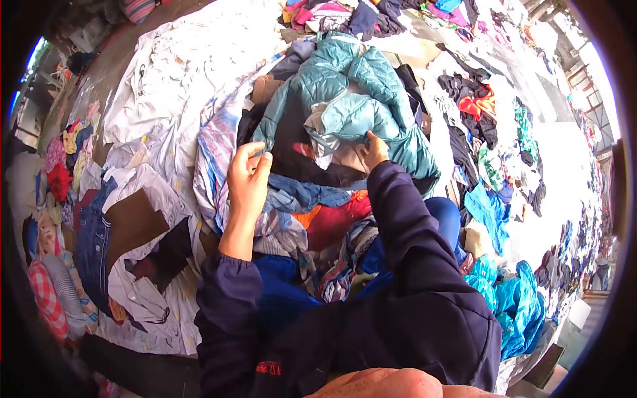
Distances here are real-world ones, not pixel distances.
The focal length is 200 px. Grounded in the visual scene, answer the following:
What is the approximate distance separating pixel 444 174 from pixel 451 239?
565mm

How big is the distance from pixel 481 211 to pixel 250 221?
1.164m

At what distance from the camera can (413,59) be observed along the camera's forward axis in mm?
1043

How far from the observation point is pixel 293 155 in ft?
2.479

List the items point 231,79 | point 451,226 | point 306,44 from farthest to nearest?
1. point 231,79
2. point 306,44
3. point 451,226

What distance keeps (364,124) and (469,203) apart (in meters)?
0.758

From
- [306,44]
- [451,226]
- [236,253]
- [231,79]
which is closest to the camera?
[236,253]

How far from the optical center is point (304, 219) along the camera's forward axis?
853mm

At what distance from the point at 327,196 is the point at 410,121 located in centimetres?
43.8

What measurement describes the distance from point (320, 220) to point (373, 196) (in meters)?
0.411

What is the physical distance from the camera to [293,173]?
0.782 meters

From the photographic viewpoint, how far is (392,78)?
2.248ft

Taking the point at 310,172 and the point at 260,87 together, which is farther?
the point at 260,87

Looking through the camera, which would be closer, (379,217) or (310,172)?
(379,217)

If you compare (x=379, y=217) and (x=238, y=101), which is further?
(x=238, y=101)

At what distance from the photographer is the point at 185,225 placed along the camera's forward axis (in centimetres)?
91.6

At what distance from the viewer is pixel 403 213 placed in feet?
1.240

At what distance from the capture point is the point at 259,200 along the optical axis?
1.063ft

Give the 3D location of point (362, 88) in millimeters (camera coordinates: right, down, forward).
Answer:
(169, -355, 647)

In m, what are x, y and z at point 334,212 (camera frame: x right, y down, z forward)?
(0.081, 0.096, 0.828)

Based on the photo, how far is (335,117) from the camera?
1.774 ft

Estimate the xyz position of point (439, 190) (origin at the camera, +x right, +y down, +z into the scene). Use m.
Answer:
(0.641, 0.006, 0.899)

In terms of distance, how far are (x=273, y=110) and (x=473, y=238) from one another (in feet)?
3.421
